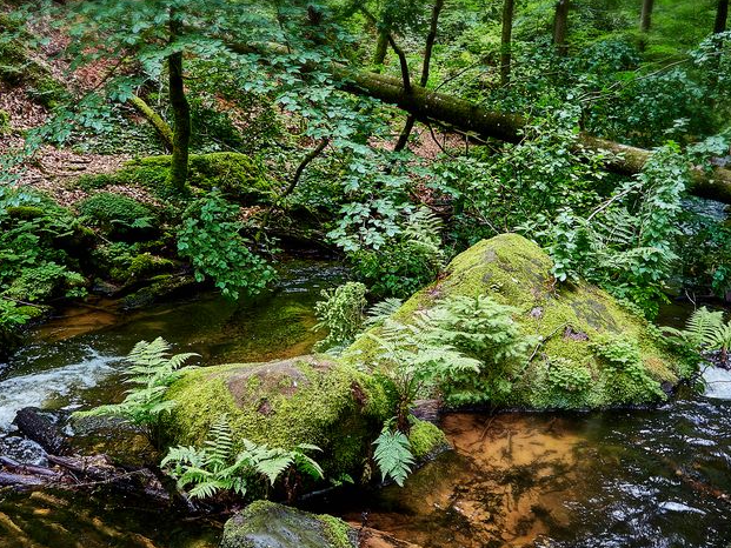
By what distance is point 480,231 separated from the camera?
27.1 ft

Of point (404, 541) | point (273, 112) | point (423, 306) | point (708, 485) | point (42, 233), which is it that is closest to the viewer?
point (404, 541)

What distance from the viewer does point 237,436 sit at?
12.3 ft

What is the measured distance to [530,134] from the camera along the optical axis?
8096 mm

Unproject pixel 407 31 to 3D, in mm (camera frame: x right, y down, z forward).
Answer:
(627, -3725, 8642)

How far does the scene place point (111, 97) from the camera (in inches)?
202

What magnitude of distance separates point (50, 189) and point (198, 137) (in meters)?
2.65

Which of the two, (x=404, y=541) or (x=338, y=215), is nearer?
(x=404, y=541)

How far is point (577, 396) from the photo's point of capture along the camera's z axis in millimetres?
5423

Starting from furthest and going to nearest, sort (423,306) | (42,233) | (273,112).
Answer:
(273,112)
(42,233)
(423,306)

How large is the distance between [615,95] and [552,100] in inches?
40.7

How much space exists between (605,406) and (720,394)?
4.45 ft

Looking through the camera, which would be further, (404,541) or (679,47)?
(679,47)

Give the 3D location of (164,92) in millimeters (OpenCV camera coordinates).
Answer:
(-3646, -3278, 9834)

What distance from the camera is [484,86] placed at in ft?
30.7

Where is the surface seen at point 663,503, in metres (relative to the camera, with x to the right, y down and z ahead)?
(2.11, 1.64, 4.08)

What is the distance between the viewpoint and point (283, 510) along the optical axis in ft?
11.3

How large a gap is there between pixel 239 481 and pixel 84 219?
6.10 meters

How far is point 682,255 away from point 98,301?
8.61 meters

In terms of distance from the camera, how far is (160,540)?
3.38 m

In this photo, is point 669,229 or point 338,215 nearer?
point 669,229

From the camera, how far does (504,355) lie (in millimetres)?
5180

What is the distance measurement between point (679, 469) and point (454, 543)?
2.09m
